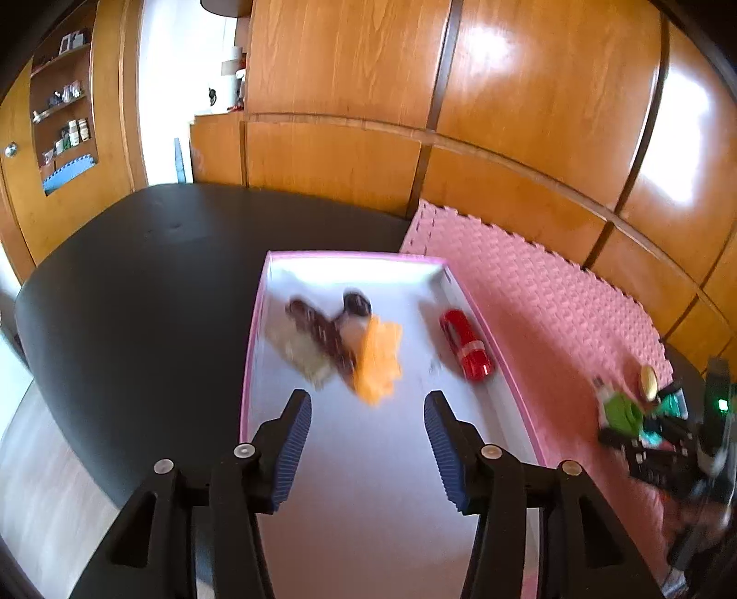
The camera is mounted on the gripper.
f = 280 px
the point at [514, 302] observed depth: 0.319 meters
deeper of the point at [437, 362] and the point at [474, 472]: The point at [437, 362]
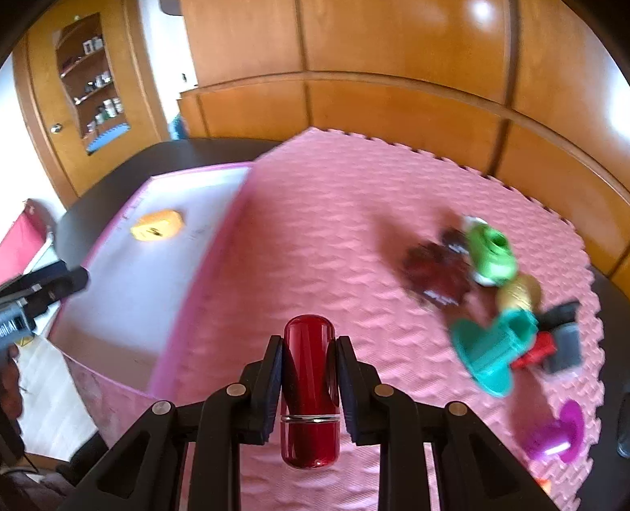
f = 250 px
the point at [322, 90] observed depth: 0.419 meters
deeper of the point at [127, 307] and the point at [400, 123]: The point at [400, 123]
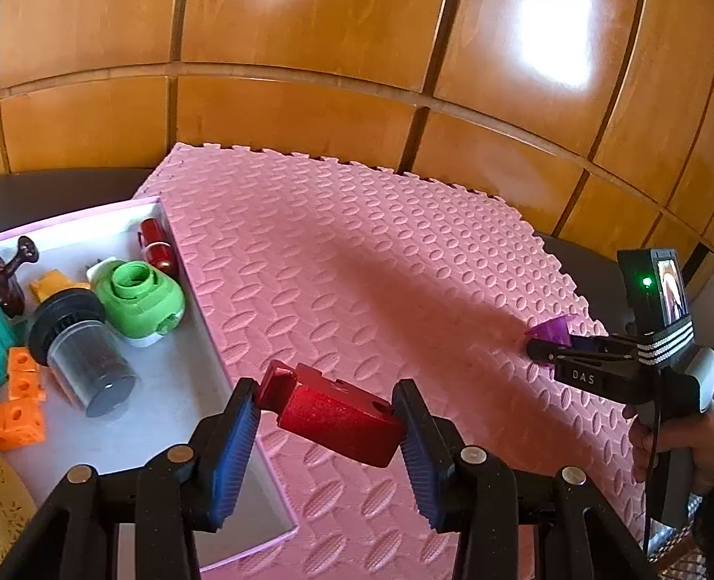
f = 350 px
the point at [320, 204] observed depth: 0.404 meters
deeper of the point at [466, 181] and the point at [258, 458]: The point at [466, 181]
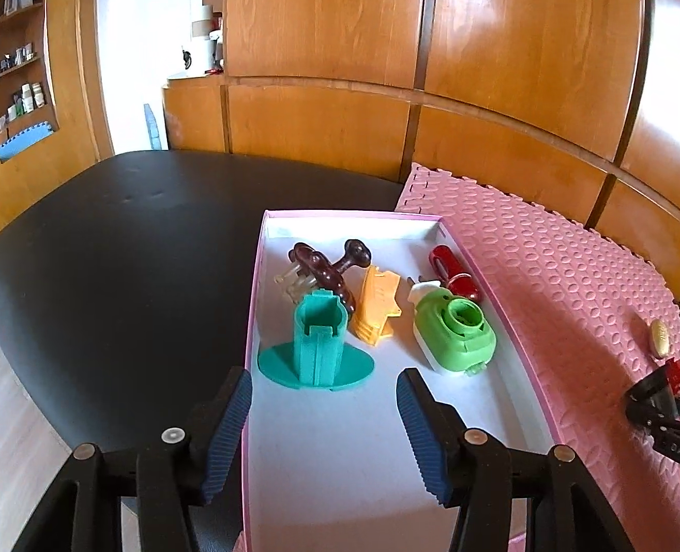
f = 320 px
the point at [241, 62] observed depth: 0.502 meters
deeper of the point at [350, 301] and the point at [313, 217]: The point at [313, 217]
